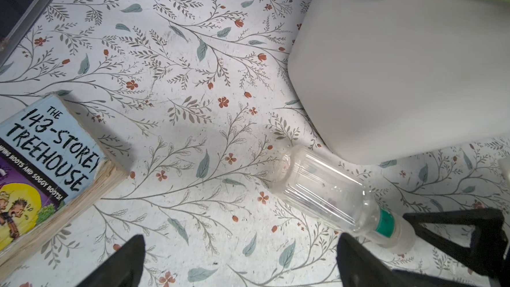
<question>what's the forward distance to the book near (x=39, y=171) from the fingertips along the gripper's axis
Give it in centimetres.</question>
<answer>9.9 centimetres</answer>
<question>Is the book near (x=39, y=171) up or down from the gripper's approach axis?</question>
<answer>down</answer>
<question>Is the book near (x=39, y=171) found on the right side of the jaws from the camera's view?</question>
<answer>no</answer>
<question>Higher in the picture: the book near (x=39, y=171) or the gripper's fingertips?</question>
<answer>the book near (x=39, y=171)</answer>
